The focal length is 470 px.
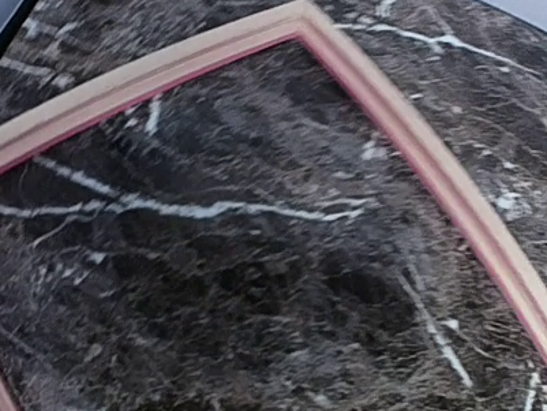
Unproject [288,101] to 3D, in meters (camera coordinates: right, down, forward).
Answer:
(0.011, -0.072, 0.323)

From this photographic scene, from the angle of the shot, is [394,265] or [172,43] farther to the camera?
[172,43]

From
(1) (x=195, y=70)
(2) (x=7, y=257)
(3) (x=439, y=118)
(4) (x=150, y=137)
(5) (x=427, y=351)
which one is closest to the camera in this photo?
(2) (x=7, y=257)

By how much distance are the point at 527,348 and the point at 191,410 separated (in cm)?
22.5

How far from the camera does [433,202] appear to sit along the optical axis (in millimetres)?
312

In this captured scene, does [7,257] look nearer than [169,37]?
Yes

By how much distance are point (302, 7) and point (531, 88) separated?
230 millimetres

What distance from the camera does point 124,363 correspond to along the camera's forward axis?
23.0 cm

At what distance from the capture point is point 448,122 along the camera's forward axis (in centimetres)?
34.7

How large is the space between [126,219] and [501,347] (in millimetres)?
254

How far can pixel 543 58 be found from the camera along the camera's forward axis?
420mm

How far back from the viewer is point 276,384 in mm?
242

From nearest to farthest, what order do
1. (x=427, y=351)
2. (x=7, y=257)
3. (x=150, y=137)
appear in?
(x=7, y=257)
(x=427, y=351)
(x=150, y=137)

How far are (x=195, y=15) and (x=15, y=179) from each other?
0.612ft

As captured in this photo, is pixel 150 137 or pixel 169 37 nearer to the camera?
pixel 150 137

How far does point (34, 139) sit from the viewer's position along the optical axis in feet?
0.874

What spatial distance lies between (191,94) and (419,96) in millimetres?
176

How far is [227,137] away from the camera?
0.302 metres

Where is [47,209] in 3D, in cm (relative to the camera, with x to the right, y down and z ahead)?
(-13.5, 0.1, 25.8)

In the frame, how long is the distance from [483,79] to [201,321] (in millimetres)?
316

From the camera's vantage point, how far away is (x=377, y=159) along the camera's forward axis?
1.040 ft

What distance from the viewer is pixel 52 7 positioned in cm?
32.7

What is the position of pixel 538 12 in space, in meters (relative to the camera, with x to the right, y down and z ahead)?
(0.310, -0.224, 0.456)
